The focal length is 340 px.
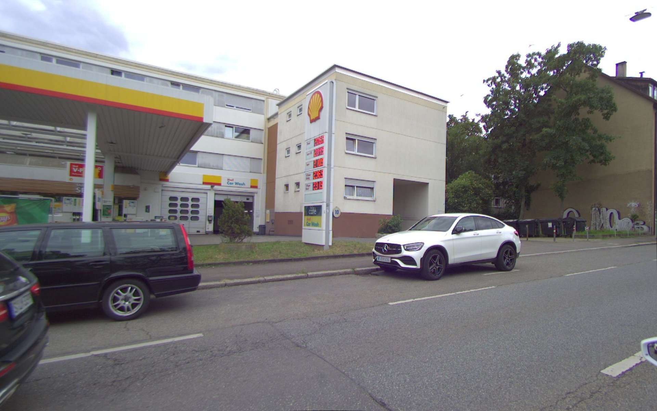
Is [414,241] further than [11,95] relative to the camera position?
No

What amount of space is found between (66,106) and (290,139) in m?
15.2

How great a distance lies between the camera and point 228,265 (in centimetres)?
907

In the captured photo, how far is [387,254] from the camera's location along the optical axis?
8.34m

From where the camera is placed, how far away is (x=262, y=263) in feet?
31.3

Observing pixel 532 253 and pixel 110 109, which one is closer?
pixel 110 109

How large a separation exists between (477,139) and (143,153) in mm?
33923

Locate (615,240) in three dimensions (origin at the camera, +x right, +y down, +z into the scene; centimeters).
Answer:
(1591, 176, 1882)

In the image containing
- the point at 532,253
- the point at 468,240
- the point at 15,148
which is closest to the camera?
the point at 468,240

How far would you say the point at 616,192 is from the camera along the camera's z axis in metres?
27.5

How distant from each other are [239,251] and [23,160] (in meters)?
20.9

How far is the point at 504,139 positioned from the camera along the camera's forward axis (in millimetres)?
31149

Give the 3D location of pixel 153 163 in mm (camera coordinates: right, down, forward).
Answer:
(-12510, -3035, 23771)

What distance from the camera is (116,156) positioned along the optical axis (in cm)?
2043

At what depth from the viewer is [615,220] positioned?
90.1 feet

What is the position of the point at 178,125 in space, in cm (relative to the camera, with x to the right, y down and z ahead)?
(-603, -314, 1330)

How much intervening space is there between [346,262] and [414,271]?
1997mm

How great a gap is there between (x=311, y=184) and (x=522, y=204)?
29257mm

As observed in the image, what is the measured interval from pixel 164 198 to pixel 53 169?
723 centimetres

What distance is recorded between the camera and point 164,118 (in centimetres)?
1254

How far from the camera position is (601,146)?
25.9m

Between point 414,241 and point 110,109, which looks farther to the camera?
point 110,109

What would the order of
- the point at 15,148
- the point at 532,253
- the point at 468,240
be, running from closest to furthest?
the point at 468,240 → the point at 532,253 → the point at 15,148
